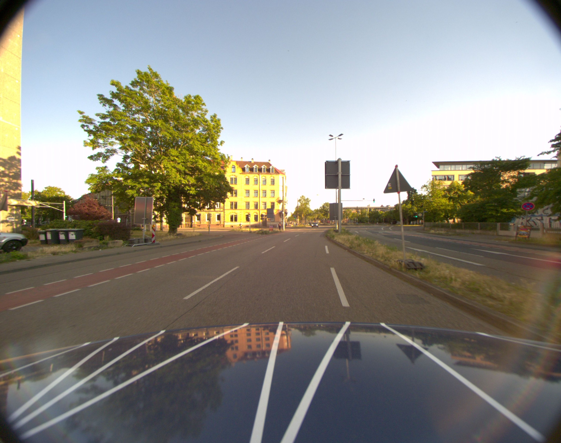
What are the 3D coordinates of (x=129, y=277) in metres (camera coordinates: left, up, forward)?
(5.07, -1.78, 6.57)

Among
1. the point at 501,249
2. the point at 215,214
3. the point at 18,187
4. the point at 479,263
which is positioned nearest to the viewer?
the point at 479,263

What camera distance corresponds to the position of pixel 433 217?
3518 centimetres

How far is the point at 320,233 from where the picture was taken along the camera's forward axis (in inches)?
987

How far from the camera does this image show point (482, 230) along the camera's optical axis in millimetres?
22496

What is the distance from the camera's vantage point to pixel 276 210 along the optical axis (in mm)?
55554

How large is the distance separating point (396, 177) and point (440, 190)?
40.8 metres

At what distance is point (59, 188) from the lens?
78.8m

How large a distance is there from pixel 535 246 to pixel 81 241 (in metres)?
30.1

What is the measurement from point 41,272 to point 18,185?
2732 cm

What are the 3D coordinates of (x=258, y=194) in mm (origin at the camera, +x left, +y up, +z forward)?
(6604, 8157, 55642)

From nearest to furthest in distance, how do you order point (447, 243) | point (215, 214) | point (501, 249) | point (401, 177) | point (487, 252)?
point (401, 177) < point (487, 252) < point (501, 249) < point (447, 243) < point (215, 214)

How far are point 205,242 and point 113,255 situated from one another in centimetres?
831

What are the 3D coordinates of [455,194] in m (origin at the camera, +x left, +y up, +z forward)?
(-35.07, 5.93, 39.81)

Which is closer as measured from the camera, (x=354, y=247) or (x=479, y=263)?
(x=479, y=263)

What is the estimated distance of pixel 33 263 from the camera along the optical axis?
8.67 metres

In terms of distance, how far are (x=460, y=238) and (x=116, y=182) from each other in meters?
34.0

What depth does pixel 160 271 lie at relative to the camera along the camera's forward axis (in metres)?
7.18

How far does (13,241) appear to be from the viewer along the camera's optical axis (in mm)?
9681

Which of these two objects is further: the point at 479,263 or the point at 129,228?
the point at 129,228

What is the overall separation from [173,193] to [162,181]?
253 centimetres

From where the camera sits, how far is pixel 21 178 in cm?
2350

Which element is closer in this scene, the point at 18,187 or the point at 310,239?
the point at 310,239
